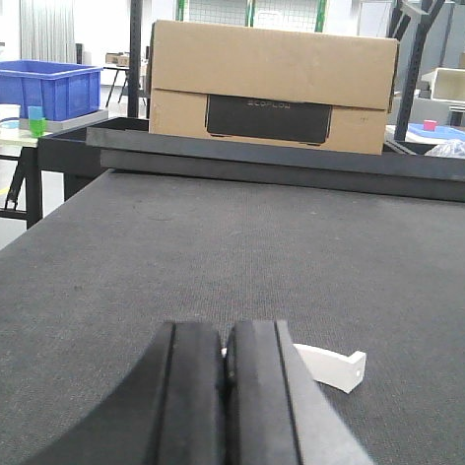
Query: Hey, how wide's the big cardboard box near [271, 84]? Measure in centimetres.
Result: About 21.2 cm.
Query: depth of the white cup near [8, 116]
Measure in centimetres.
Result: About 141.2 cm.
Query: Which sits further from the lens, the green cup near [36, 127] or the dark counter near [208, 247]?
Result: The green cup.
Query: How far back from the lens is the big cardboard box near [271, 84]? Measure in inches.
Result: About 36.6 in.
